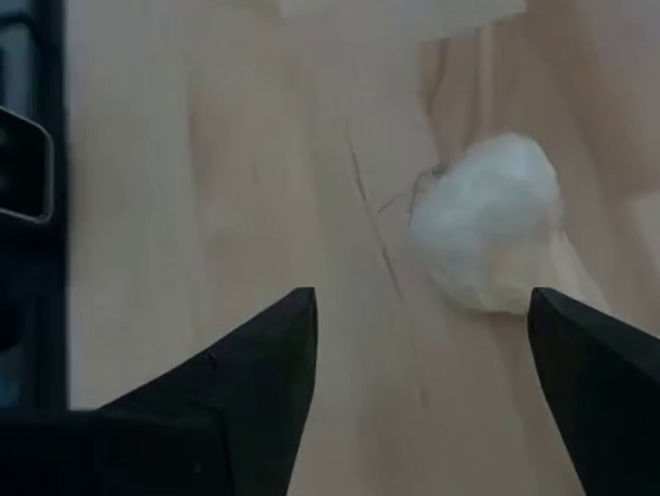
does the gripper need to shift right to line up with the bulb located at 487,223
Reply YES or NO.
YES.
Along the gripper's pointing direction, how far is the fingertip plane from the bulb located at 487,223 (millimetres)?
The bulb located at 487,223: 21 millimetres.
